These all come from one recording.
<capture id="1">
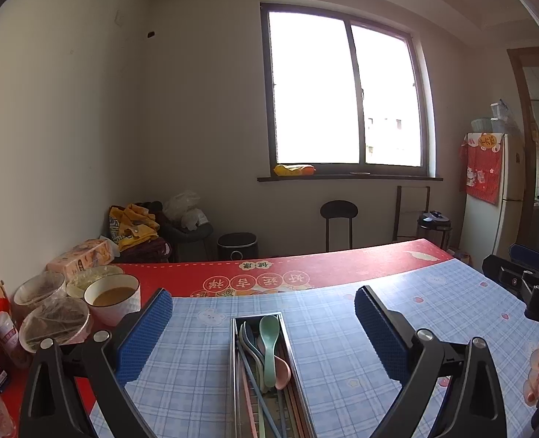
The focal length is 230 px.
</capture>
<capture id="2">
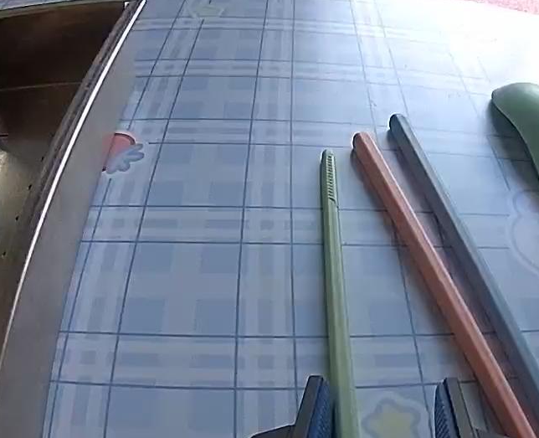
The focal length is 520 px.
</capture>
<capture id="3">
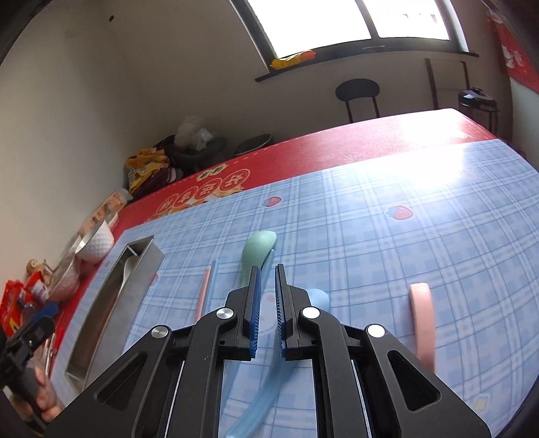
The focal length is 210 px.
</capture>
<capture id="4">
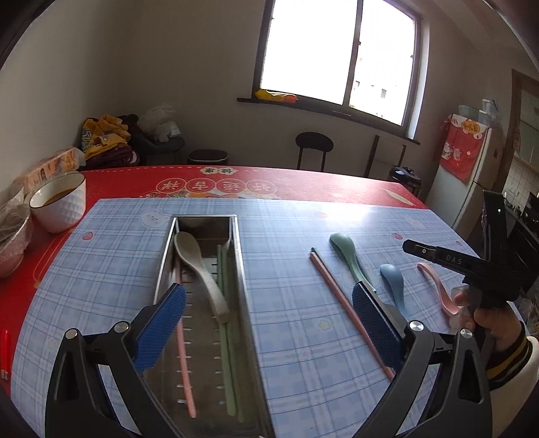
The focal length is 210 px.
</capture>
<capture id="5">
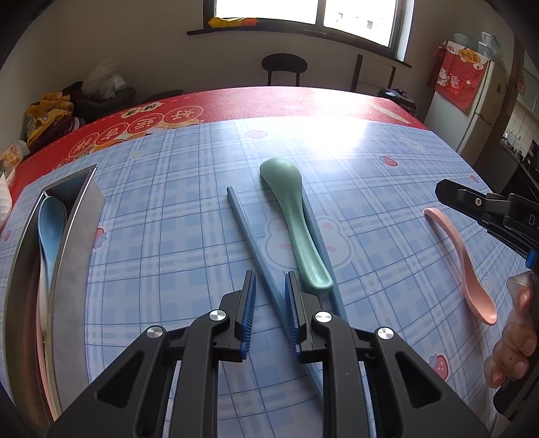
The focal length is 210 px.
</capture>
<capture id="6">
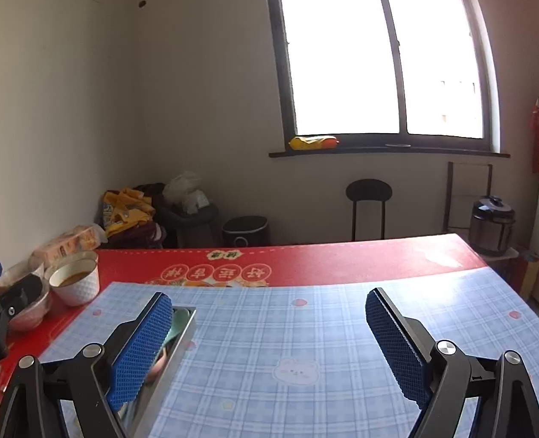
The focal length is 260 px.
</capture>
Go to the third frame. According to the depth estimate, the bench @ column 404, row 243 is sixteen centimetres from the camera.
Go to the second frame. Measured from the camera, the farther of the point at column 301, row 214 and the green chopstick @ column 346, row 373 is the point at column 301, row 214.
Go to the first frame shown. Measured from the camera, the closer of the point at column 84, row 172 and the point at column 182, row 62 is the point at column 84, row 172.
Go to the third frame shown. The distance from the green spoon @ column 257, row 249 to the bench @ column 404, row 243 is fifteen centimetres.
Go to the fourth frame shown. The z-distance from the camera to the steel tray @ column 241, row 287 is twenty centimetres.
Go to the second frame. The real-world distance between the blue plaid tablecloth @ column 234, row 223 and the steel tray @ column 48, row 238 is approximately six centimetres.
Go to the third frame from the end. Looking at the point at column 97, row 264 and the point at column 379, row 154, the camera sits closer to the point at column 97, row 264.
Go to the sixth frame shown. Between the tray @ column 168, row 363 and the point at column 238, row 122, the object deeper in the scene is the point at column 238, row 122.
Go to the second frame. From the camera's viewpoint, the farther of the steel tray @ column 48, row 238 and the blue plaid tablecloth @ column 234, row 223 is the blue plaid tablecloth.
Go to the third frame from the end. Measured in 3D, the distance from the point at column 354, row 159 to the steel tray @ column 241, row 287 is one hundred forty-eight centimetres.
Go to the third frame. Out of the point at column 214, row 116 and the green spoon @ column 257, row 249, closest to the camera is the green spoon @ column 257, row 249.
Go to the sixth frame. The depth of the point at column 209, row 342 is forty centimetres.
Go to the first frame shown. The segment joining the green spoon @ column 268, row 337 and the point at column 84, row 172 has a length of ninety-four centimetres.
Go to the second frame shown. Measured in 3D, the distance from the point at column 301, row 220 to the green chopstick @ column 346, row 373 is six centimetres.
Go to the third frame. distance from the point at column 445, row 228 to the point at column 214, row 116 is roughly one hundred twenty-seven centimetres
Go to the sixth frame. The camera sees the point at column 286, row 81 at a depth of one hundred twenty-nine centimetres.
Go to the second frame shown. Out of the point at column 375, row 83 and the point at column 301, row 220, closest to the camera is the point at column 301, row 220.
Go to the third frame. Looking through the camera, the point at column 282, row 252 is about twenty-two centimetres away.
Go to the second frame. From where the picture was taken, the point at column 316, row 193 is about eighteen centimetres away.
